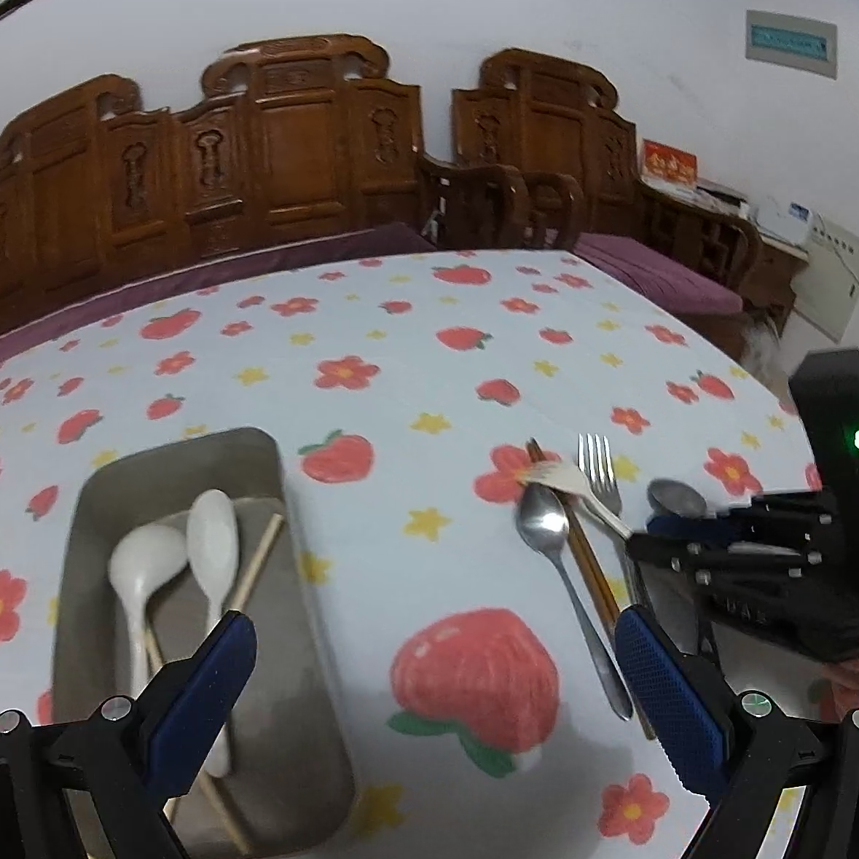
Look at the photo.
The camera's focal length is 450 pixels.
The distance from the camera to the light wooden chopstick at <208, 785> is 14.7cm.
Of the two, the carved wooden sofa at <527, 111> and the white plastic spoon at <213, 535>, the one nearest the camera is the white plastic spoon.
